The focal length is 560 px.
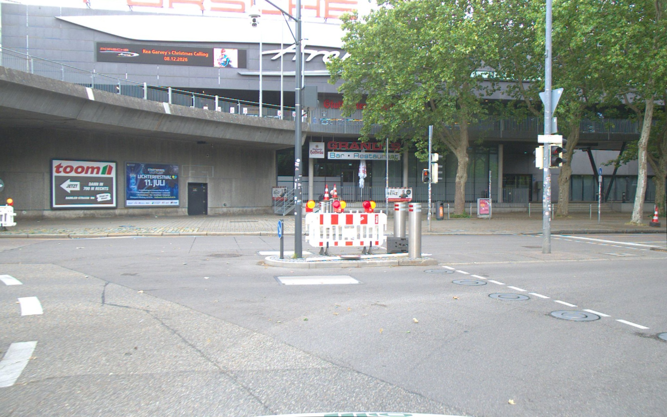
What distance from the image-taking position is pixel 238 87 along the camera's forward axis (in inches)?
1896

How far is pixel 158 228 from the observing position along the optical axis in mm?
26090

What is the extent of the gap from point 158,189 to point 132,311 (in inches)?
1180

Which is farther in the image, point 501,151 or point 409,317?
point 501,151

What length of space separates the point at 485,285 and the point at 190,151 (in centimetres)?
3058

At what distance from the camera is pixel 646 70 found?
82.7 ft

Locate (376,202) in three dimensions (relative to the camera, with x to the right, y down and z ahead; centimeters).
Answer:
(268, -18, 4053)

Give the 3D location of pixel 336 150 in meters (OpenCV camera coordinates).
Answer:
(-0.23, -4.08, 44.26)

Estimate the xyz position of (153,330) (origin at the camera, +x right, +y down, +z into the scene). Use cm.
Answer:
(-218, 141, 658)

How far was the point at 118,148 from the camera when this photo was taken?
34.4 m

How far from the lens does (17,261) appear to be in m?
13.8

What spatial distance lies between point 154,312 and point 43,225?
2288 centimetres

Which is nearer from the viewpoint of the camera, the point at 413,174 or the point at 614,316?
the point at 614,316

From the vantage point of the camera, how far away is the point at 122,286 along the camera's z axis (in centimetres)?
975

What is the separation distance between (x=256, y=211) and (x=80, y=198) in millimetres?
12842

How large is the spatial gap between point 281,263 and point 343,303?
4.44 meters

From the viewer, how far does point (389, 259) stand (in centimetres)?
1348

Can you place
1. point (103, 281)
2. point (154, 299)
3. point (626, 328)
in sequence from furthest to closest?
point (103, 281), point (154, 299), point (626, 328)

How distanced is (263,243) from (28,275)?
9141 mm

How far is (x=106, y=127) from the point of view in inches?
1206

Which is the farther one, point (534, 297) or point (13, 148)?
point (13, 148)

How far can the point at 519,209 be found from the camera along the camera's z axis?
42.6 m

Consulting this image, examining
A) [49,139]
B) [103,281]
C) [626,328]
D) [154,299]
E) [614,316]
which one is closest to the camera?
[626,328]
